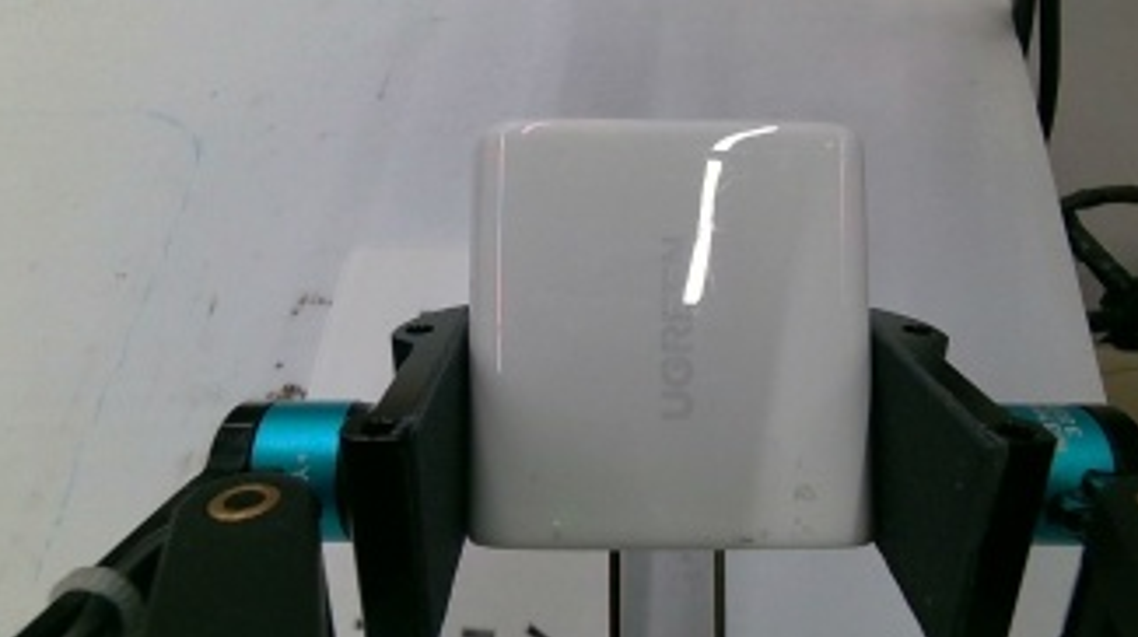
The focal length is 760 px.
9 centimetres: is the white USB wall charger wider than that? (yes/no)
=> No.
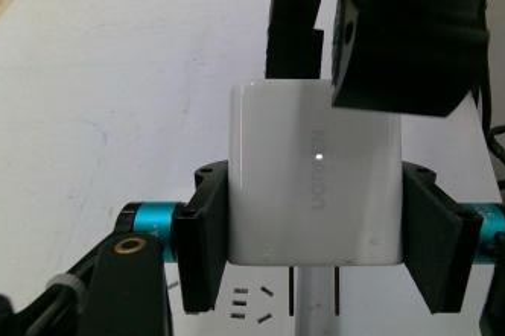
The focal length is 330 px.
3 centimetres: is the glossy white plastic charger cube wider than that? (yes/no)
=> Yes.
